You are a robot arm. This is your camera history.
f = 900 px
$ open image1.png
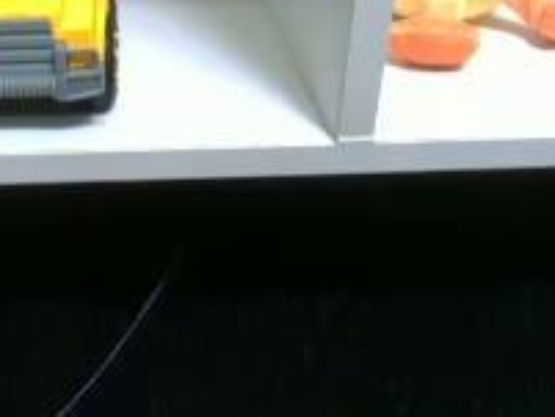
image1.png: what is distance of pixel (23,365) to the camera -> Depth: 33.8 cm.
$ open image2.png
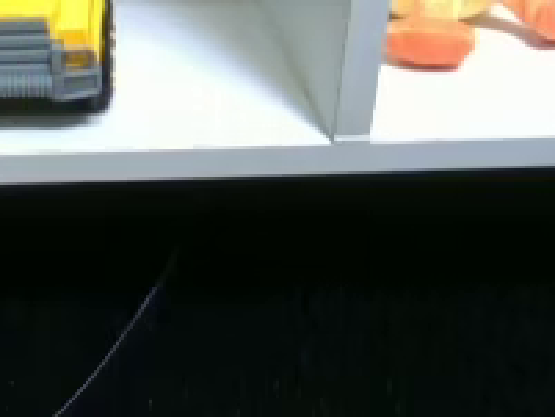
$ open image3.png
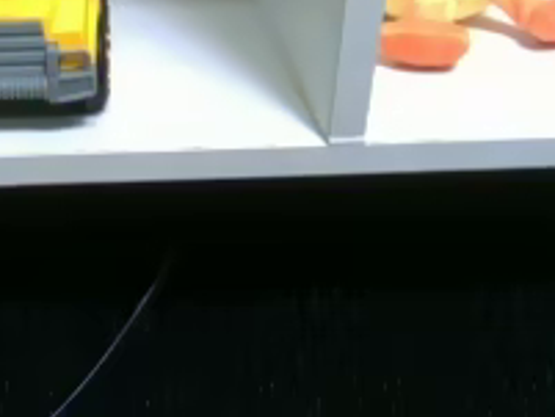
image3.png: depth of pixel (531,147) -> Looks like 32.5 cm.
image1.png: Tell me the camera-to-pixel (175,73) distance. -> It's roughly 34.9 cm from the lens.
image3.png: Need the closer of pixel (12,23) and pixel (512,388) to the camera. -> Pixel (12,23), it seems.
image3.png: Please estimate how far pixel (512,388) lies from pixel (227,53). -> Estimated: 17.0 cm.
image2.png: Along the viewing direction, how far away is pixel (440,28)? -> It's about 35.9 cm away.
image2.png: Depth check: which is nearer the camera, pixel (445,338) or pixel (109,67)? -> Pixel (109,67) is closest.
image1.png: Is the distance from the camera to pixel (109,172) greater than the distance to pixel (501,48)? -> Nope.
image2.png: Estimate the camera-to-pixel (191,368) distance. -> It's roughly 34.9 cm from the lens.
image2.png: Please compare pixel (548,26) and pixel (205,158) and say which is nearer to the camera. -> Pixel (205,158) is closest.
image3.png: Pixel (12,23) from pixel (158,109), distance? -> It comes to 6.7 cm.
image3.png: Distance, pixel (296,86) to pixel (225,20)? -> About 7.4 cm apart.
